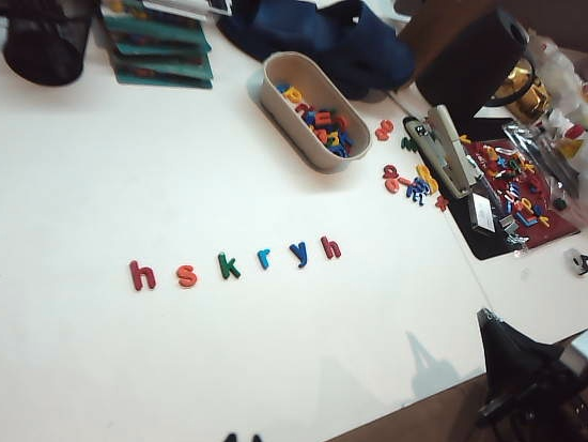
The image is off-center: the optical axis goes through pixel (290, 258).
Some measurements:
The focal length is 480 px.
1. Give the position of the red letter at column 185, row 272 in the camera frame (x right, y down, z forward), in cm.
(-11.3, 1.5, 52.1)
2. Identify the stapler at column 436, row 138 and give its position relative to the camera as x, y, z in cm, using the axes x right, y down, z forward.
(25.4, -20.8, 84.4)
